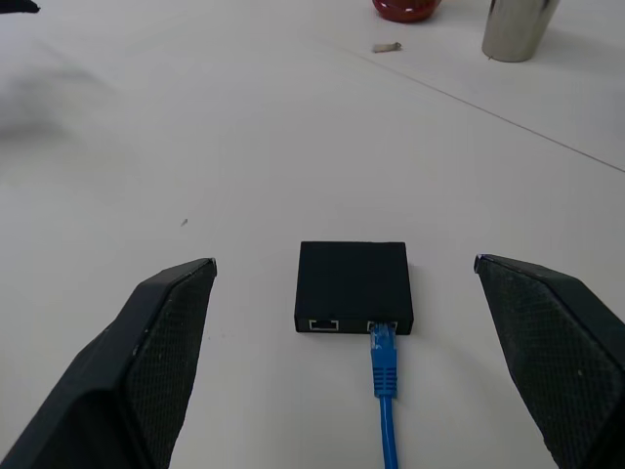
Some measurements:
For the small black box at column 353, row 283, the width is 2 inches.
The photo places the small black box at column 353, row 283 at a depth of 7 inches.
